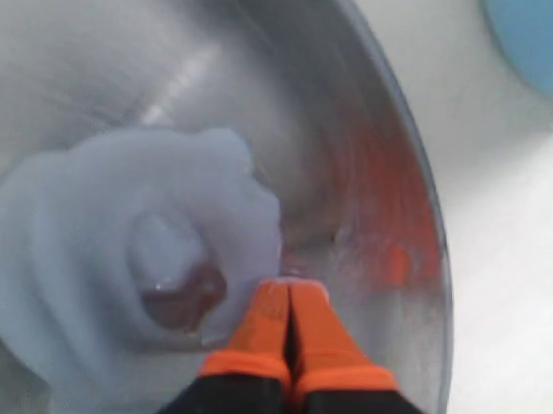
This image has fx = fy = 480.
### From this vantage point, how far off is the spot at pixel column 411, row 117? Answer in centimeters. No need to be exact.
12 centimeters

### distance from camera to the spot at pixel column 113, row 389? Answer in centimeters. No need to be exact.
11 centimeters

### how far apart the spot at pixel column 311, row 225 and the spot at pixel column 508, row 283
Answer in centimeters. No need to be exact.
7 centimeters

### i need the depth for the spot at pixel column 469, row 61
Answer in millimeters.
125 millimeters

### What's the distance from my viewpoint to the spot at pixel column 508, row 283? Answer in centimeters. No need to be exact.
15 centimeters

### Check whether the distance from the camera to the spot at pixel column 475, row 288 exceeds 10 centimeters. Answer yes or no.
yes

